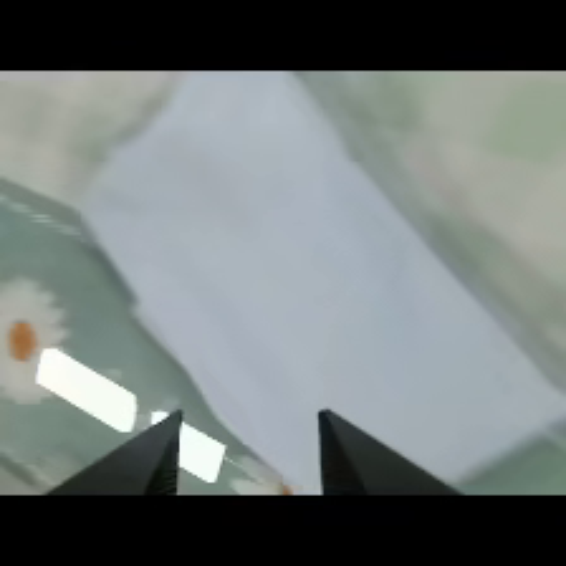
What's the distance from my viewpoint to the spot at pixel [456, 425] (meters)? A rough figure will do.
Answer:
Approximately 0.34 meters.
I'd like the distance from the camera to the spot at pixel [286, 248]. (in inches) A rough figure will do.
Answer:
The depth is 15 inches.
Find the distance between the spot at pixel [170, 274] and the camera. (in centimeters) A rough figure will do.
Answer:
About 45 centimeters.
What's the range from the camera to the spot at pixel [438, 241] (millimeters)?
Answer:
That's 328 millimeters.
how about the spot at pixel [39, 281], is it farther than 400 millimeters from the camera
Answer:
Yes.
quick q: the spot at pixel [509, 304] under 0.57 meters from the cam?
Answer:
Yes.
